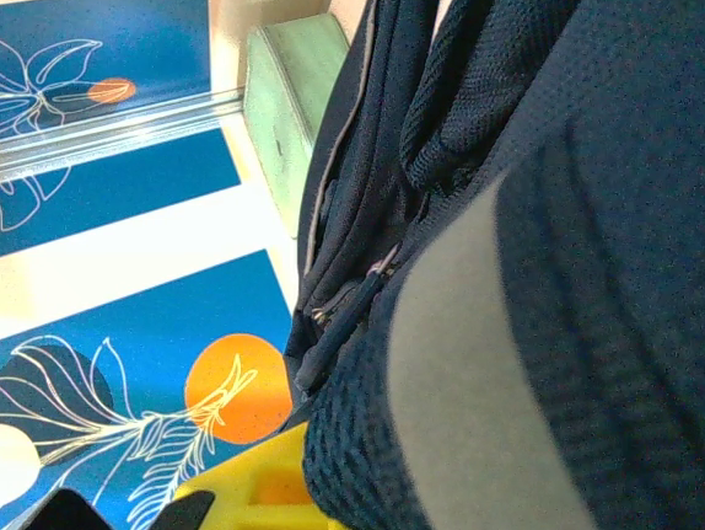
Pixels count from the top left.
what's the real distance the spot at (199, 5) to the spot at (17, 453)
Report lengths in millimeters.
They're about 609 millimeters apart.
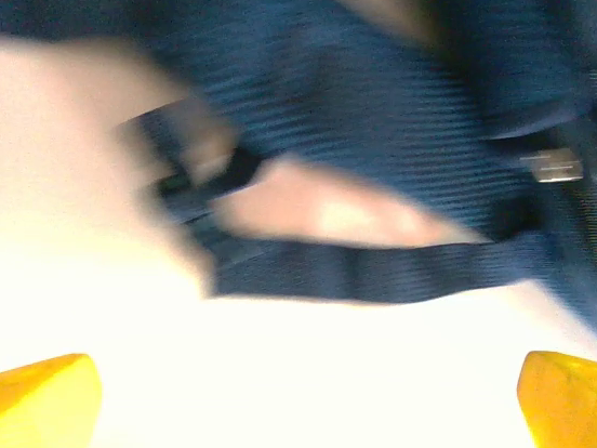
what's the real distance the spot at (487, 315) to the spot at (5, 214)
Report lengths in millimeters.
They're about 208 millimeters apart.
